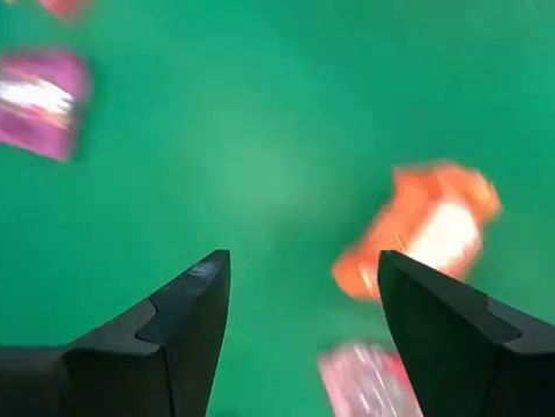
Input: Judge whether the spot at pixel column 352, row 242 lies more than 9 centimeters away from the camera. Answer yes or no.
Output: Yes.
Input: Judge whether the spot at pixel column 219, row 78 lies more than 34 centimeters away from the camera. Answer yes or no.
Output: No.
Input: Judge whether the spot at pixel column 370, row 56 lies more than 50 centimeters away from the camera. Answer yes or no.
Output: No.
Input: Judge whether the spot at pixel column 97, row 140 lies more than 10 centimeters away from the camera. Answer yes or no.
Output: Yes.
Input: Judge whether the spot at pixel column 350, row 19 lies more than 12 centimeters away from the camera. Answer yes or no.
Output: Yes.
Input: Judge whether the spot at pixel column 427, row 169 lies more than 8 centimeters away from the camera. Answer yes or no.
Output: Yes.
